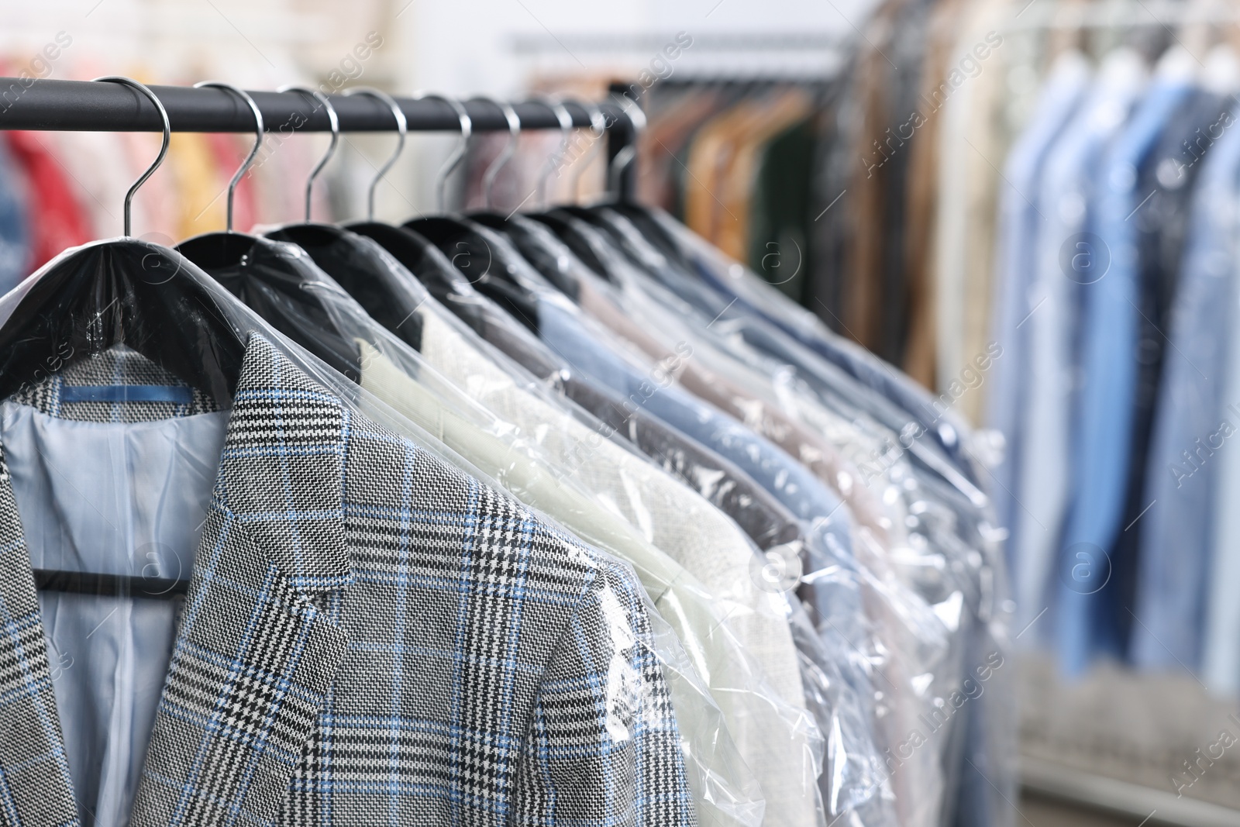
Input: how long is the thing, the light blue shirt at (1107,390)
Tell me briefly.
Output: 0.75 m, roughly.
